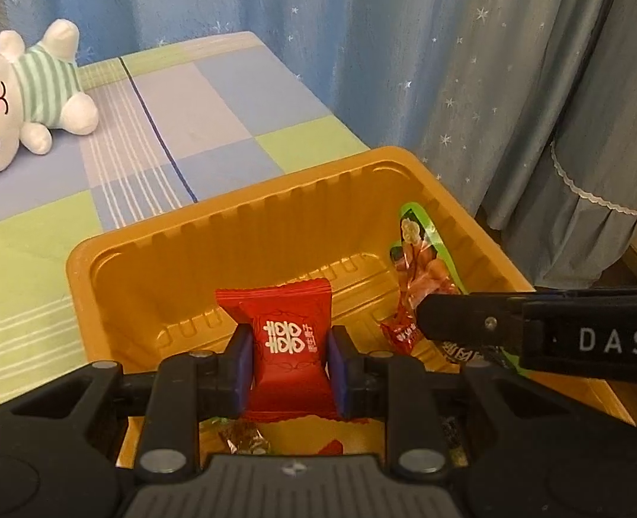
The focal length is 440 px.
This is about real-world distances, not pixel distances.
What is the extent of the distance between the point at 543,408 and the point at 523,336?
0.134ft

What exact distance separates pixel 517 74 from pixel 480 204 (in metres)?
0.511

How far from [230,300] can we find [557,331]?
107 mm

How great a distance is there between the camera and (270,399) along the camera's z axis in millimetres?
139

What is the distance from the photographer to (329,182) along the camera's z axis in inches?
10.06

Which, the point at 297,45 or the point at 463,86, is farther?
the point at 463,86

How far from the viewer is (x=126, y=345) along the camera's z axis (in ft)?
0.656

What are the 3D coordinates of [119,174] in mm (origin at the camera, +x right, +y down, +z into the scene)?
(-162, -68, 333)

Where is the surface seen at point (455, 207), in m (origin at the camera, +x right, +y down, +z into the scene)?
(0.081, -0.030, 0.251)

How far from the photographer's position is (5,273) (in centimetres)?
26.1

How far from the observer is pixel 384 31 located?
69.1 centimetres

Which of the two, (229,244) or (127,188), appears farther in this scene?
(127,188)

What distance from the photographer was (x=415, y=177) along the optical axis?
0.264 meters

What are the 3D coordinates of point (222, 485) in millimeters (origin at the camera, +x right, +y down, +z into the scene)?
(-13, 33, 57)

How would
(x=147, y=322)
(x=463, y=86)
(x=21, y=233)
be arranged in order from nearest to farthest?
1. (x=147, y=322)
2. (x=21, y=233)
3. (x=463, y=86)

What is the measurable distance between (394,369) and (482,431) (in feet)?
0.090

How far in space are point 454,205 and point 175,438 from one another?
8.65 inches

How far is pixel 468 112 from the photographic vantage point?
1079 mm

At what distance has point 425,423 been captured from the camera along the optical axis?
0.243ft

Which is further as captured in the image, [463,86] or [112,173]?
[463,86]

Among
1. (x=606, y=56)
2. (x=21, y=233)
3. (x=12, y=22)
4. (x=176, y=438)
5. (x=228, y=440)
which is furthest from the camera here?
(x=606, y=56)

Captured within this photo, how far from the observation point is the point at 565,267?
1194mm

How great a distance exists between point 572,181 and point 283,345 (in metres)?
1.164
